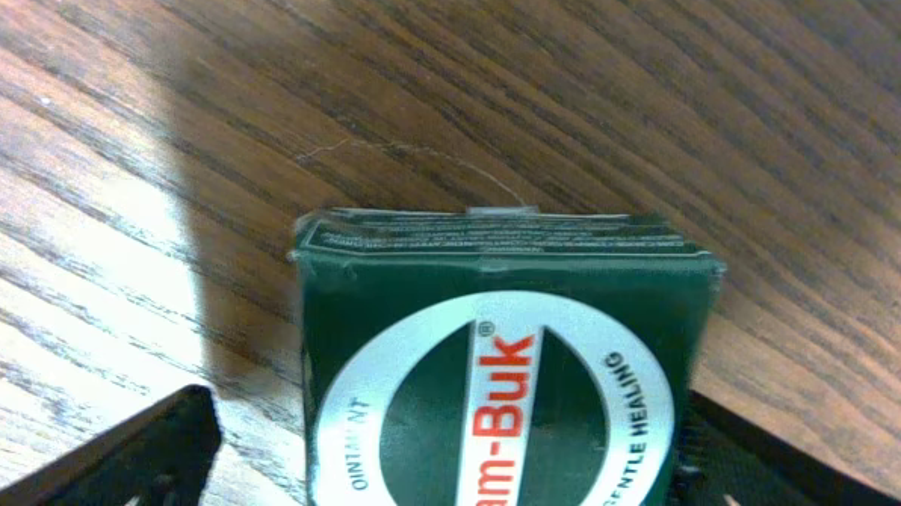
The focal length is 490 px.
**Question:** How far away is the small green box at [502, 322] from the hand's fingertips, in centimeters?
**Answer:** 3.6

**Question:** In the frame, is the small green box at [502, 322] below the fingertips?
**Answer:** no

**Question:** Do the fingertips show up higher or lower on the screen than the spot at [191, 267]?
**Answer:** lower

